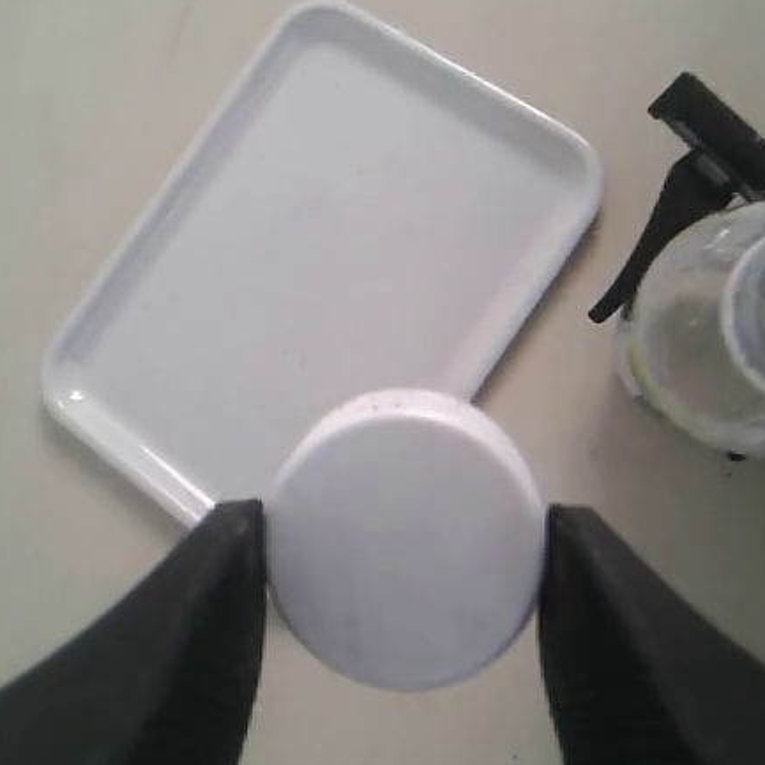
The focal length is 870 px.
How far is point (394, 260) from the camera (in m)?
0.42
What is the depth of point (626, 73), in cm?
41.0
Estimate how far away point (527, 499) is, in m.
0.11
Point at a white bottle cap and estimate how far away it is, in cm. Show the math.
Location: (407, 539)
Endpoints: (292, 455), (521, 627)
Size in pixels = √((521 − 292)² + (627 − 455)²) = 286 px
Real size ≈ 3.6 cm
Depth = focal length × real size / size in pixels = 870 × 3.6 / 286 = 11.0 cm
